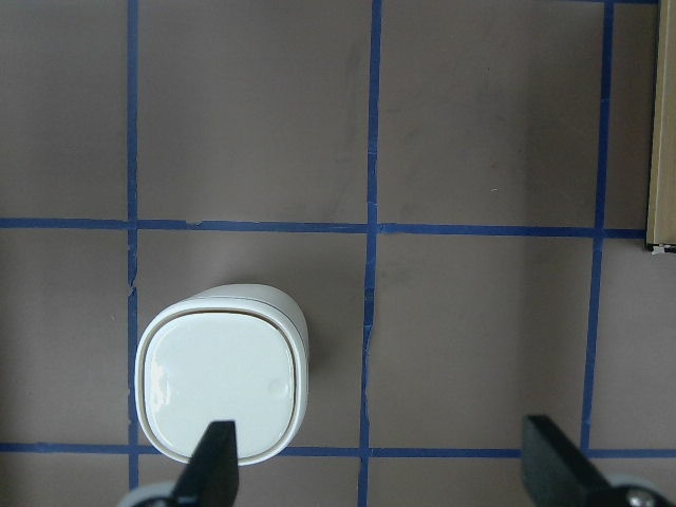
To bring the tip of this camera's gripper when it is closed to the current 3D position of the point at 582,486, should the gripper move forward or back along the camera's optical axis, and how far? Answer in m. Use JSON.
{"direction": "back", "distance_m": 0.049}

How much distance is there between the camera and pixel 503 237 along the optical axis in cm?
50.9

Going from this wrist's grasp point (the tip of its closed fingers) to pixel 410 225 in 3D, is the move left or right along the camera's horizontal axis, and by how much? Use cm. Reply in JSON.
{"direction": "right", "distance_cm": 5.8}

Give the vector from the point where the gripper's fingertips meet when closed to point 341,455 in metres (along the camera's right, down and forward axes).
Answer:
(-0.014, 0.161, 0.364)

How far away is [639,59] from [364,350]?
411mm

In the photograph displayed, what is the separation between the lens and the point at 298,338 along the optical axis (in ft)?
1.252

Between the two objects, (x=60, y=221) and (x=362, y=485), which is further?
(x=362, y=485)

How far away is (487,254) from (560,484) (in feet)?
1.328

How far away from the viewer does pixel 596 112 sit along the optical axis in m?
0.500

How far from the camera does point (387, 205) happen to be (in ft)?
1.654

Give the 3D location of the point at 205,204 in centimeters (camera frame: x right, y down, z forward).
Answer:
(-14.2, -4.7, 49.9)

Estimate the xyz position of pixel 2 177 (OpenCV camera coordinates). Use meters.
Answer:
(-0.344, -0.073, 0.489)

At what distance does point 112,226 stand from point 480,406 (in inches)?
16.85

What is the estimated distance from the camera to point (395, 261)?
0.509 meters

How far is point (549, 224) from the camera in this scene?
50.9 centimetres

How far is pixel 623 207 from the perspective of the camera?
0.509 m

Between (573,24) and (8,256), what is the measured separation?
62.0 centimetres

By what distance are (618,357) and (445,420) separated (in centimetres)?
19.8

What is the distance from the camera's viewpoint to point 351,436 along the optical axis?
0.523 metres

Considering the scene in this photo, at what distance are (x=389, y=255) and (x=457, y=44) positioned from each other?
22.3 cm

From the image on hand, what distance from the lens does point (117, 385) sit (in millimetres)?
513

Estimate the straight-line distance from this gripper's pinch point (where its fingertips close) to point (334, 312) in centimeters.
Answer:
35.3

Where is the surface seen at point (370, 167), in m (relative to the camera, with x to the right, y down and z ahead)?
(0.026, -0.085, 0.500)

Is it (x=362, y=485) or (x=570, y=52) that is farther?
(x=362, y=485)
